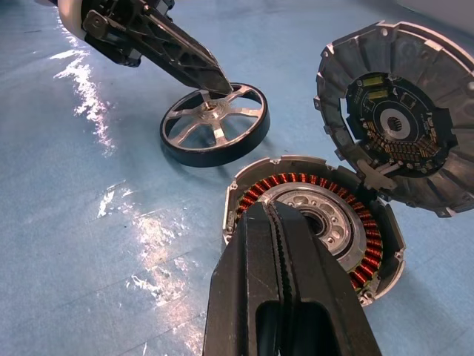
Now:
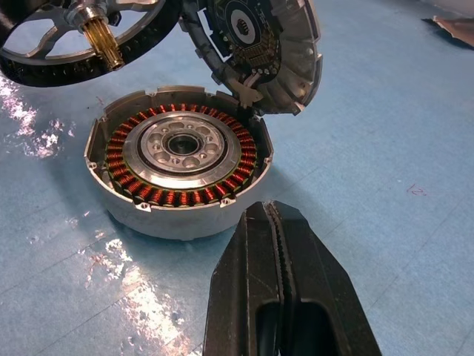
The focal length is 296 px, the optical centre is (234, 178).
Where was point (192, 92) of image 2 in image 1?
[314, 163]
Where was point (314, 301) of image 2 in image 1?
on the gripper
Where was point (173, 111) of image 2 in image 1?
[296, 182]
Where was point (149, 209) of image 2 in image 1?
hidden
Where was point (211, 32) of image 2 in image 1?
[347, 115]
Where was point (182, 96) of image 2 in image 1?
[302, 165]
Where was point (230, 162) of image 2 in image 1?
[358, 251]
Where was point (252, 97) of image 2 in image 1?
[384, 184]
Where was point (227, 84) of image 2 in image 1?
[351, 163]
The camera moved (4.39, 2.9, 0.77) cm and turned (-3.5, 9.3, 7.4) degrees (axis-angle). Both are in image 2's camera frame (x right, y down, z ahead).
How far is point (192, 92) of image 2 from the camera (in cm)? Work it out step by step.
In image 1: (314, 163)
Lens distortion: small
Without the rotation = (314, 163) rotated by (3.5, -9.3, -7.4) degrees = (261, 139)
Parallax in x = 261 - 192 = 69 px
Pixels from centre = 261 - 234 = 27 px
Depth = (focal length * move right - pixels from centre * move ahead) / parallax = (296 * 4.39 - 27 * 0.77) / 69 = (1299.44 - 20.79) / 69 = 1278.65 / 69 = 18.5 cm
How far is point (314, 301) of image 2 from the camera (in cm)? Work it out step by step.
In image 1: it moves with the camera, so can't triangulate
Estimated depth ≈ 6.0 cm
